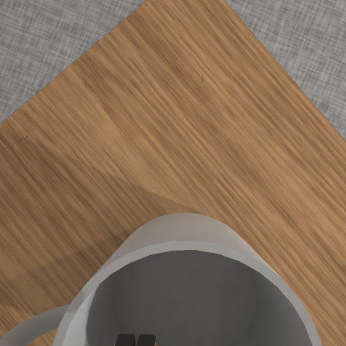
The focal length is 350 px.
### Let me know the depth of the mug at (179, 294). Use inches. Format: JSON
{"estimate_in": 8}

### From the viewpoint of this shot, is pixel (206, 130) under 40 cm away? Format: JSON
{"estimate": true}

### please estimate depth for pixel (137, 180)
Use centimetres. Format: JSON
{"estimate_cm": 20}

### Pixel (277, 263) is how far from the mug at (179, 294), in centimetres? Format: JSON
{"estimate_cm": 6}

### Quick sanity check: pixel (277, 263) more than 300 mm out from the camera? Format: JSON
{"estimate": false}

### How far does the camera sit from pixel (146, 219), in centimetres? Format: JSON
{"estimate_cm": 20}

